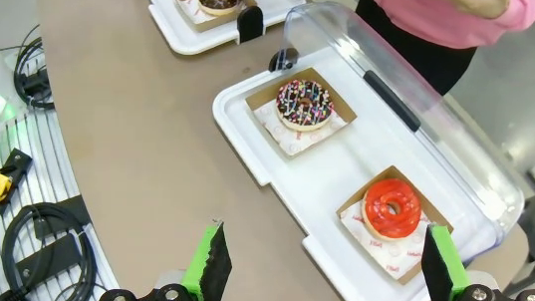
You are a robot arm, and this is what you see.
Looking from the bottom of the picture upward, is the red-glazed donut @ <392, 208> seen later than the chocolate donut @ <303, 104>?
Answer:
No
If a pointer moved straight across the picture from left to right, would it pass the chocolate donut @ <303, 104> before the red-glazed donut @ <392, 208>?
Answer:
Yes
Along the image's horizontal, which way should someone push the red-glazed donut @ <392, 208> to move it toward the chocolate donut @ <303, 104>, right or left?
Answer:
Left
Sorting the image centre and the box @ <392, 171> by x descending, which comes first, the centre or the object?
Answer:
The object
